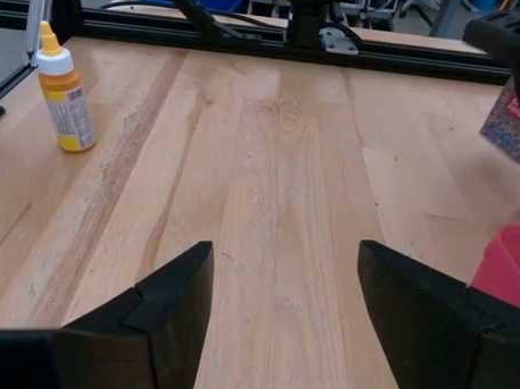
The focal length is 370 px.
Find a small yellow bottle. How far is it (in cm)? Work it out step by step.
Position in the image: (59, 78)
Edge pixels: (42, 22), (82, 151)
Size in the image = √((82 - 42)² + (151 - 22)²) = 135 px
Physical size ≈ 11.7 cm
Depth = focal length × physical size / size in the image = 370 × 11.7 / 135 = 32.1 cm
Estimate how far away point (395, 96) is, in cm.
51.3
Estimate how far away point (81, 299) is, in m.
0.252
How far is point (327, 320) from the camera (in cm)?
25.7
